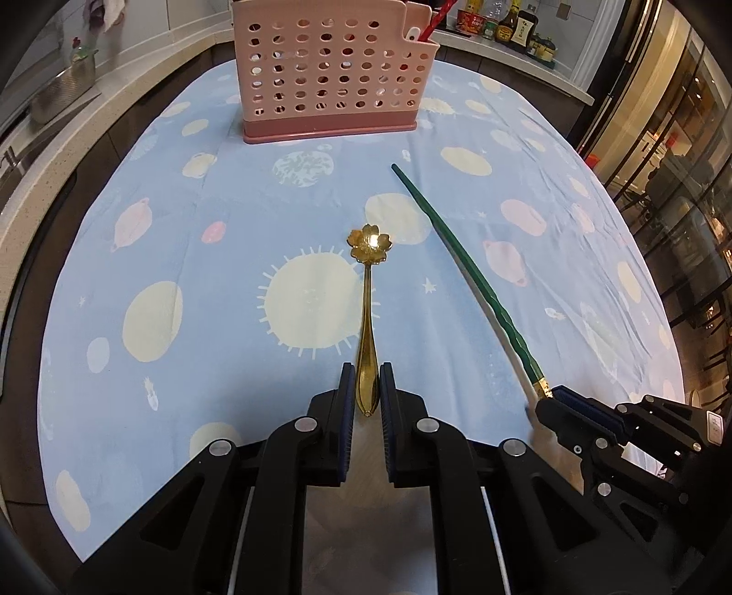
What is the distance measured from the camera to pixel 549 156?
302 mm

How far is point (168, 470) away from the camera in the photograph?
10.0 cm

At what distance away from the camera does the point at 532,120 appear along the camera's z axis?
1.213 ft

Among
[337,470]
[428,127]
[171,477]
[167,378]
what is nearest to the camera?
[337,470]

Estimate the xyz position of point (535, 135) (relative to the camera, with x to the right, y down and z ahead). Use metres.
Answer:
(0.266, -0.254, 0.332)

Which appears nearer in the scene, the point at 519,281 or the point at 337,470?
the point at 337,470

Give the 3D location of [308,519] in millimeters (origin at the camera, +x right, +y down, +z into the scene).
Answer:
(-29, 108, 103)

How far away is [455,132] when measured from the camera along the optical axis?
0.907 ft

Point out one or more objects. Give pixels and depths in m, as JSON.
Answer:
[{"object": "blue tablecloth", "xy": [206, 238], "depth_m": 0.168}, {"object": "pink basket", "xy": [327, 68], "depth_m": 0.177}]

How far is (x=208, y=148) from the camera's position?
214 mm

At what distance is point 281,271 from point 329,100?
0.550 ft

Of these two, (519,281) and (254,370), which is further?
(519,281)

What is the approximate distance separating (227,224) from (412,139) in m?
0.197

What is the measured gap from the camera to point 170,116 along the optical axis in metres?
0.246

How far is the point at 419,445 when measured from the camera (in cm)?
7.3

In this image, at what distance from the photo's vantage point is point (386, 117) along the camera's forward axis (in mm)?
244

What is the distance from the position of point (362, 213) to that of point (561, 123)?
1151 mm

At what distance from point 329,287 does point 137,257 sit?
14.9 cm
